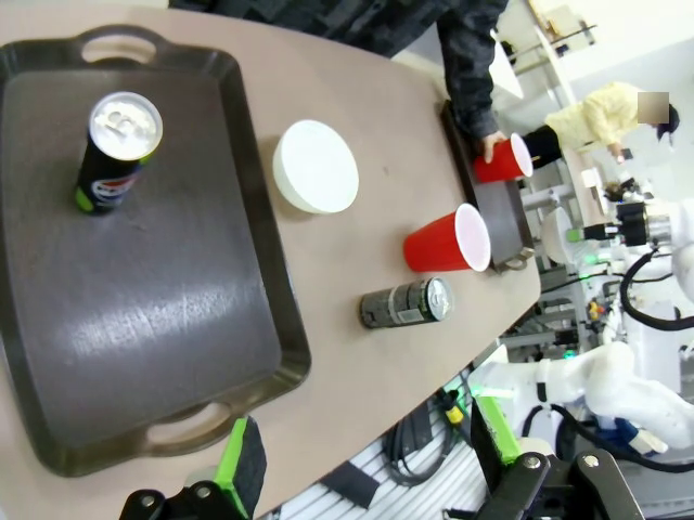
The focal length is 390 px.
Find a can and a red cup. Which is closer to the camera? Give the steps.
Can: at (126, 129), depth ≈ 21.7 cm
Red cup: at (453, 243), depth ≈ 51.9 cm
Compare the depths: 21.7 < 51.9
Closer to the camera: can
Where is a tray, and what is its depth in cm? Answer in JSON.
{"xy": [150, 311], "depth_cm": 31.8}
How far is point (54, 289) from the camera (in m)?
0.26
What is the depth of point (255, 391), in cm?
37.1
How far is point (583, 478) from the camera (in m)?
0.08
